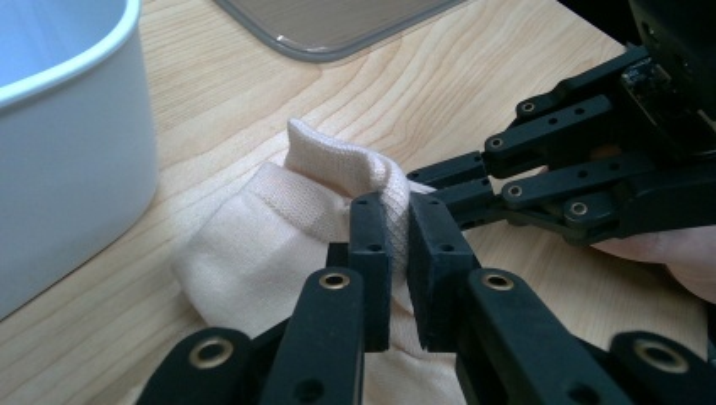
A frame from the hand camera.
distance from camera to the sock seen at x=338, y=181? The sock seen at x=338, y=181 sits about 123 millimetres away.
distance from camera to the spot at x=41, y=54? The spot at x=41, y=54 sits about 134 millimetres away.
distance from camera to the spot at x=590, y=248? The spot at x=590, y=248 sits about 205 millimetres away.
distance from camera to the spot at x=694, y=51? The spot at x=694, y=51 sits about 101 millimetres away.
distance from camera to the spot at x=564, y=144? The spot at x=564, y=144 sits about 150 millimetres away.
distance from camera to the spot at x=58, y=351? The spot at x=58, y=351 sits about 110 millimetres away.
